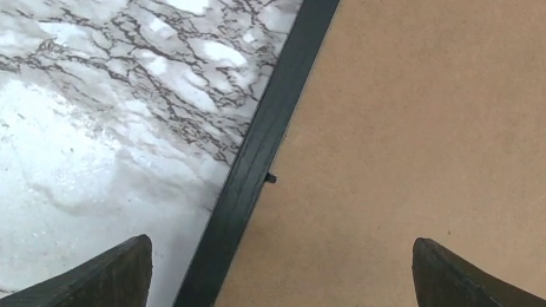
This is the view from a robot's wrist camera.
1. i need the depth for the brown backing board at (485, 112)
25.2 centimeters
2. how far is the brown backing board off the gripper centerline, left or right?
right: 10.7 centimeters
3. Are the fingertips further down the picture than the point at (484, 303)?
no
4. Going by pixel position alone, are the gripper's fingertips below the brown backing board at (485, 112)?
yes
